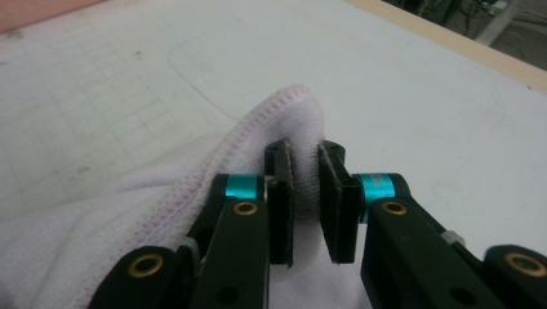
closer: the spot at (90, 245) or the spot at (19, 88) ... the spot at (90, 245)
the spot at (352, 17) z distance from camera ... 32.9 cm
the spot at (325, 210) or the spot at (414, 143) farther away ... the spot at (414, 143)
deeper of the spot at (325, 83) and the spot at (419, 149) ... the spot at (325, 83)
